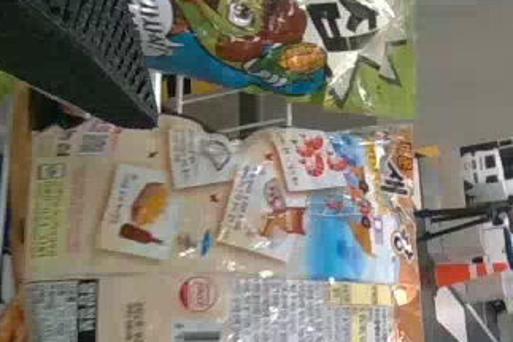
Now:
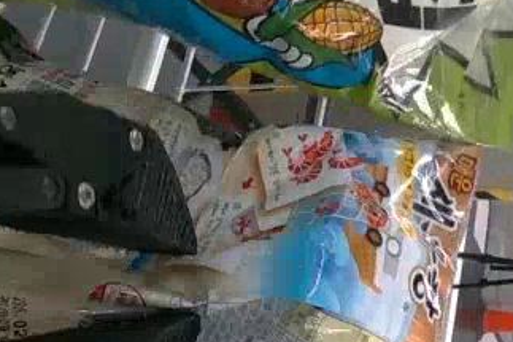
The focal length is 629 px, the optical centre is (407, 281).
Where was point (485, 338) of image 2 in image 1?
[440, 293]
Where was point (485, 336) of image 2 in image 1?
[439, 291]
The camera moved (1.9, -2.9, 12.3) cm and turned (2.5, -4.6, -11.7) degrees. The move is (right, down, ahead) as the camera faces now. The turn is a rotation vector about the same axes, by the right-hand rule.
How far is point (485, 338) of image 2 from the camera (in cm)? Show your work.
In image 1: (440, 293)
Lens distortion: small
Without the rotation = (440, 293) rotated by (-2.5, 4.6, 11.7) degrees = (485, 332)
Shift in y = 332 - 338 = -6 px, too small to triangulate
Estimated depth ≈ 555.5 cm
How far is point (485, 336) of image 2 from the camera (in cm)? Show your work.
In image 1: (439, 291)
Lens distortion: small
Without the rotation = (439, 291) rotated by (-2.5, 4.6, 11.7) degrees = (484, 330)
Shift in y = 330 - 336 = -6 px, too small to triangulate
Estimated depth ≈ 555.3 cm
